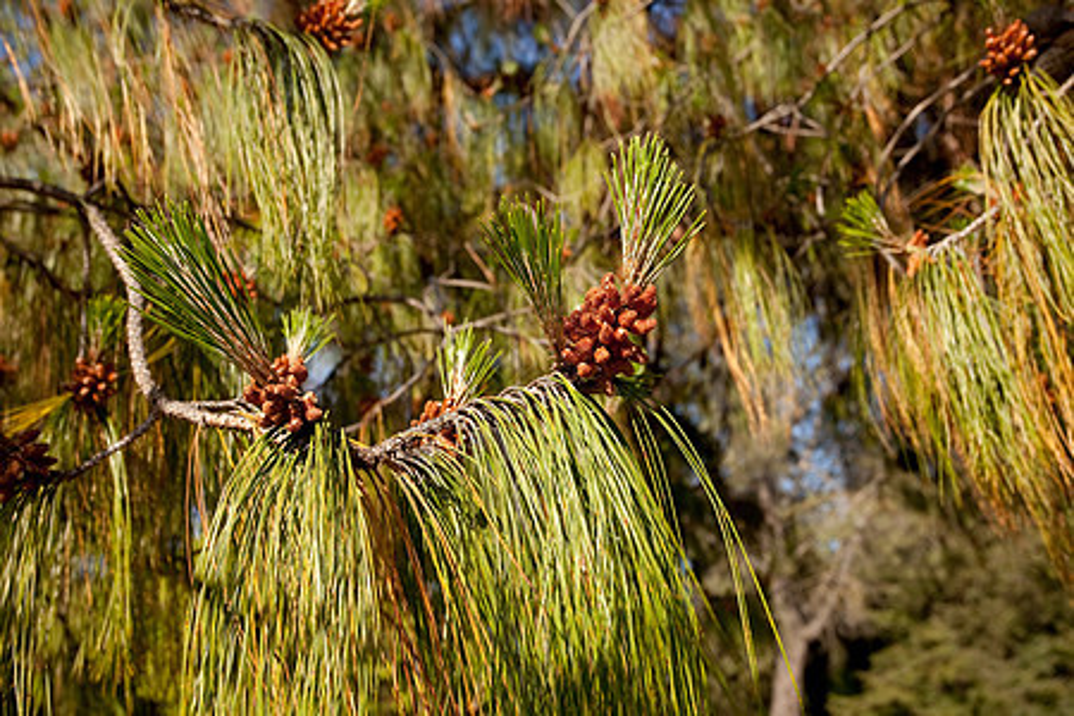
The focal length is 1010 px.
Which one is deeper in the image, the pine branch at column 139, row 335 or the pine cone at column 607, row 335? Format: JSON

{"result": "pine branch"}

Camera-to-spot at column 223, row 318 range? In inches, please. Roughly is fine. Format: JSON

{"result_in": 18}

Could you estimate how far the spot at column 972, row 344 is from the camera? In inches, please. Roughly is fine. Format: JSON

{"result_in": 30}

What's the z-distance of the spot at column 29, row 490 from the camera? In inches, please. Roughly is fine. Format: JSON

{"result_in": 22}

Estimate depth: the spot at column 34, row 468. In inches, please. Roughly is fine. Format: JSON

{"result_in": 22}

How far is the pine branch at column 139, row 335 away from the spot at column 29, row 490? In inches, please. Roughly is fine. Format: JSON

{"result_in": 4}

